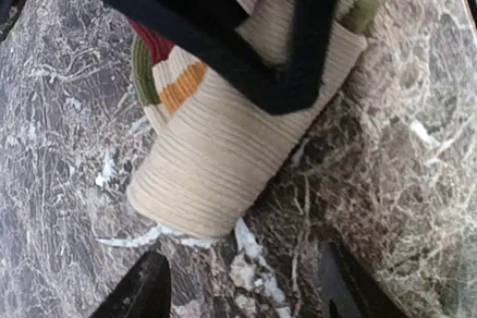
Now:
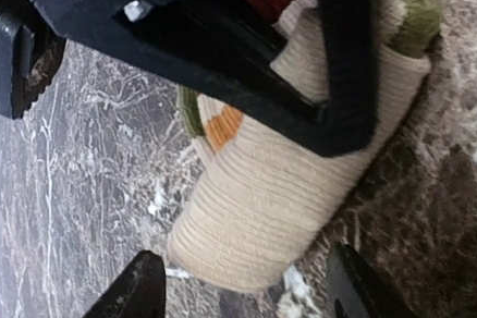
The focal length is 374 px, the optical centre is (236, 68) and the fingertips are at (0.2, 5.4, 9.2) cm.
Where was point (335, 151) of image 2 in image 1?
[284, 109]
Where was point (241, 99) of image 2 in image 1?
[214, 55]
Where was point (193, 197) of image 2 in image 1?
[155, 150]
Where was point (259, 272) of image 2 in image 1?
[216, 218]
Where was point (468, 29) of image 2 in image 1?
[409, 23]
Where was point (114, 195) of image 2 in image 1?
[58, 168]
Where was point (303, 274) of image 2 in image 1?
[256, 235]
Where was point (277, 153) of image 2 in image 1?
[234, 107]
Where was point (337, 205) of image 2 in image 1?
[283, 159]
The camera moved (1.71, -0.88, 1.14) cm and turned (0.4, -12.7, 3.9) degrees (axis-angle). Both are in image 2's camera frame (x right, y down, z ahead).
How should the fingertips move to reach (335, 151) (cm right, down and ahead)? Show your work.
Match in image 1: (284, 109)
Lens distortion: small
Without the rotation = (284, 109) rotated by (-0.4, 12.7, -3.9) degrees = (375, 108)
Shift in y = 108 − 151 = -43 px
Pixels from centre = 108 − 68 = 40 px
Depth = (focal length × move down − pixels from centre × move ahead) ÷ shift = (374 × (-0.88) − 40 × 1.14) ÷ (-43) = (-329.12 − 45.6) ÷ (-43) = -374.72 ÷ (-43) = 8.7 cm
Right of the camera = (x − centre x) × depth ÷ focal length = (335 − 236) × 8.7 ÷ 374 = 2.3 cm
Down from the camera = (y − centre y) × depth ÷ focal length = (151 − 68) × 8.7 ÷ 374 = 1.9 cm
Offset = (right, down, depth) − fingertips = (2.3, 1.9, 8.7) − (0.2, 5.4, 9.2) = (2.1, -3.5, -0.5) cm
Between the fingers? no
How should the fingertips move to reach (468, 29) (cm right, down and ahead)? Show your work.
Match in image 1: (409, 23)
Lens distortion: too large to triangulate
Depth ≈ 9.1 cm
Right of the camera ≈ 6.5 cm
Down from the camera ≈ -1.1 cm
Offset = (right, down, depth) − fingertips = (6.5, -1.1, 9.1) − (0.2, 5.4, 9.2) = (6.3, -6.5, -0.1) cm
Between the fingers? no
